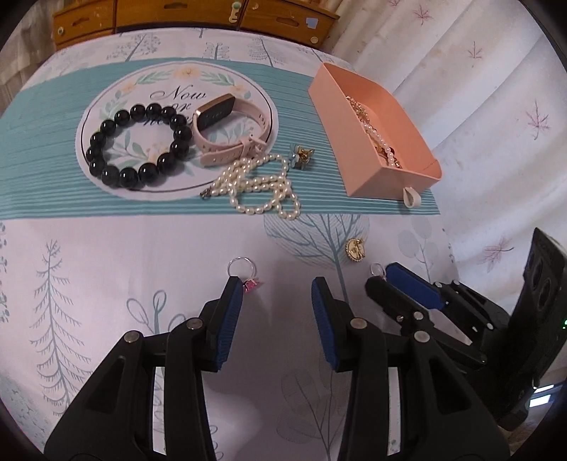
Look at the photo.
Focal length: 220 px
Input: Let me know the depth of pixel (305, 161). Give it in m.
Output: ~0.172 meters
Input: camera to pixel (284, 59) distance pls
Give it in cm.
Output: ~27.6 centimeters
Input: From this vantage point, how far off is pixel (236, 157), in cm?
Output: ~16.1 centimeters
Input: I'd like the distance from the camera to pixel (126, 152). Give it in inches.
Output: ~5.3 inches
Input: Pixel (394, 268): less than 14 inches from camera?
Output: Yep
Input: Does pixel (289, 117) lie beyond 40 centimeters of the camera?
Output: Nope
